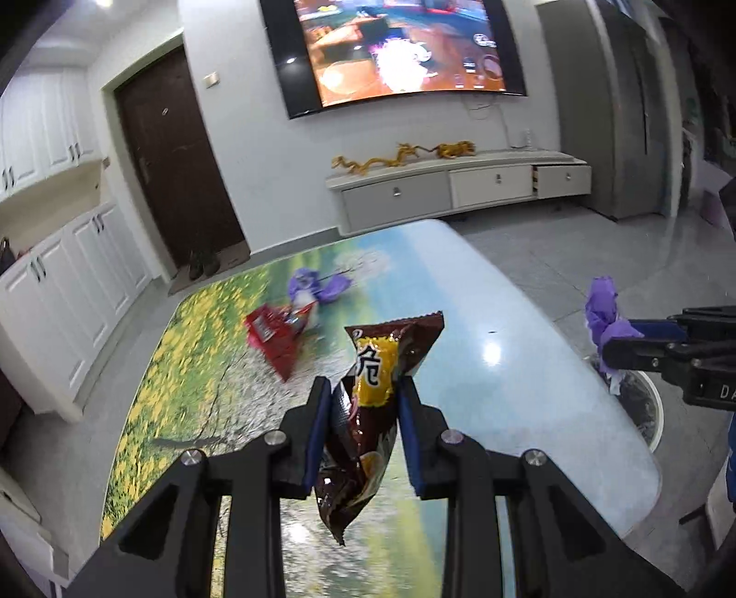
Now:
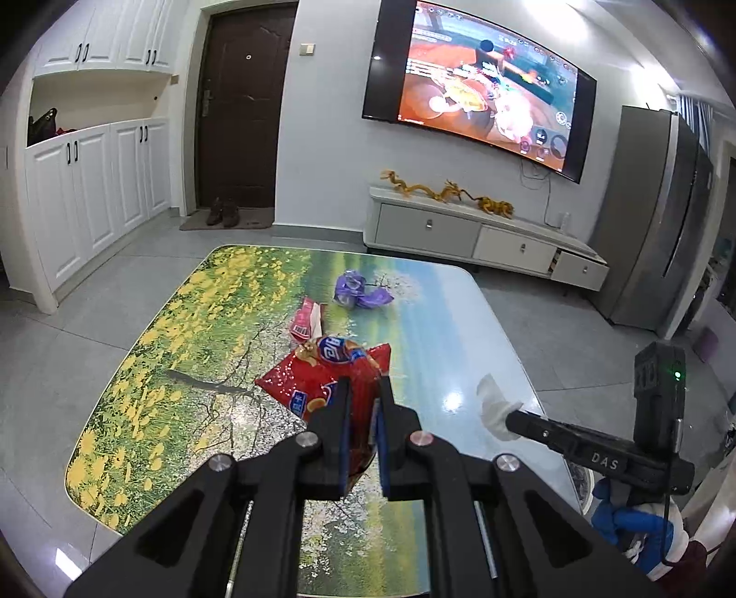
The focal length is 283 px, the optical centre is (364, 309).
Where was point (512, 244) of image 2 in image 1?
[487, 180]
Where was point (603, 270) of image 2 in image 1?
[586, 170]
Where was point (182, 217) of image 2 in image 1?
[168, 283]
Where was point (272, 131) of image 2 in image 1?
[216, 169]
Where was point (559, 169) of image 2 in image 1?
[502, 89]
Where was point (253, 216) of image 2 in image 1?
[231, 255]
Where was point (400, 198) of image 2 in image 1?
[359, 179]
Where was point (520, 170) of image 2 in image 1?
[463, 105]
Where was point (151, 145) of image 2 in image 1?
[109, 230]
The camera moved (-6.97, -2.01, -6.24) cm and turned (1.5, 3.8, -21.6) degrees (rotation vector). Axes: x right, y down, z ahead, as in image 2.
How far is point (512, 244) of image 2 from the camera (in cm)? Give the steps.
Match in image 1: (487, 180)
Lens distortion: too large to triangulate
Estimated depth ≈ 150.4 cm
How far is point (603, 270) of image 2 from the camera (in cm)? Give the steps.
Match in image 1: (586, 170)
Lens distortion: too large to triangulate
Estimated depth ≈ 149.3 cm
